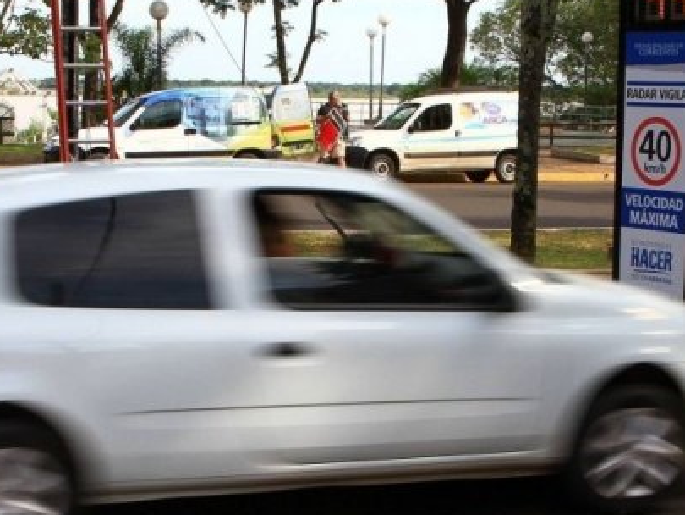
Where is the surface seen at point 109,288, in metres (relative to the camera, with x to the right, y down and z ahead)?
(-0.91, 0.12, 5.08)

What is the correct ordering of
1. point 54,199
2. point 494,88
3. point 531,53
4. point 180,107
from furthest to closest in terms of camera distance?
point 494,88, point 180,107, point 531,53, point 54,199

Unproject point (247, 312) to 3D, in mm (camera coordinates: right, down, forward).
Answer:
(-375, 217, 5179)

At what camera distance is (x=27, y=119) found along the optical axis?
136 feet

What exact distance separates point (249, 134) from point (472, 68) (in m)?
23.7

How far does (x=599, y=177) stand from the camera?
2983cm

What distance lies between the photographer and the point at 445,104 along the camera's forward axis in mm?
27551

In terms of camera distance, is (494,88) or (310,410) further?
(494,88)

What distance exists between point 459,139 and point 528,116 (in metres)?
16.3

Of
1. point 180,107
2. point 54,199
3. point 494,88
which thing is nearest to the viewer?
point 54,199

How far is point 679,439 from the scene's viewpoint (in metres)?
5.90

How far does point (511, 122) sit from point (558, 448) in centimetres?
2265

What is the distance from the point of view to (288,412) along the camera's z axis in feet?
17.1

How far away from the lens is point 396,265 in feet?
18.2

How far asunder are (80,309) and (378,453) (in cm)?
136

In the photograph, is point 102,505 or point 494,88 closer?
point 102,505

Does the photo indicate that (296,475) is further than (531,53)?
No

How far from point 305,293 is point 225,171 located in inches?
24.0

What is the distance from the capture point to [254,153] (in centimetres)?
2507

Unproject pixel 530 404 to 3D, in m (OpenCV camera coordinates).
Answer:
(0.80, 0.62, 5.59)

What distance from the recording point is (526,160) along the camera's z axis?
36.9 ft

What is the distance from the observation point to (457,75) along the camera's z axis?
33573 mm

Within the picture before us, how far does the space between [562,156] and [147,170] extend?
3028cm
